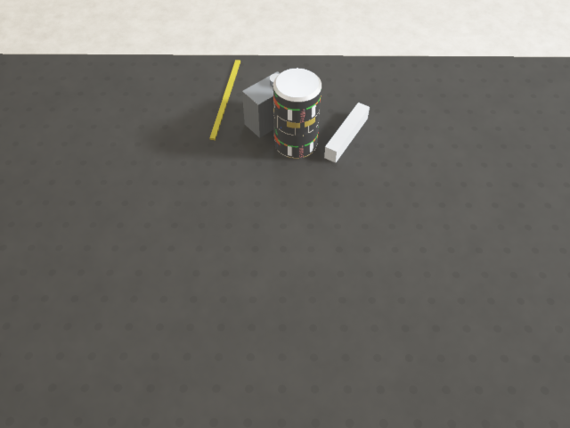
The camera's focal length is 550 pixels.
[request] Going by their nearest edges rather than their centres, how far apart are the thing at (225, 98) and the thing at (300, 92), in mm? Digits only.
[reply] 91
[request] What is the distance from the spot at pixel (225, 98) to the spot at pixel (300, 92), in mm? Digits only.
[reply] 203
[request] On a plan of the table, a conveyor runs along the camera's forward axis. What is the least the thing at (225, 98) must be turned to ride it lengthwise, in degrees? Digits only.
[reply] 9
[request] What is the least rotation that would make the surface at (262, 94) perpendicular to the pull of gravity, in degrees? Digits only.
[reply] 0
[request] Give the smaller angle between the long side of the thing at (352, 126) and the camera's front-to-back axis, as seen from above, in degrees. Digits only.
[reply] 31
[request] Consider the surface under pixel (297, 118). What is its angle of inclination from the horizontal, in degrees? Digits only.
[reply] 90
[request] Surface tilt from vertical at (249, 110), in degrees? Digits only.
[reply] 0
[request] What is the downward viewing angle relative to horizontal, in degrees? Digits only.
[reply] 54
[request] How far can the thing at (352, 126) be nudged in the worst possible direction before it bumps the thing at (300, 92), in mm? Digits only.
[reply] 18
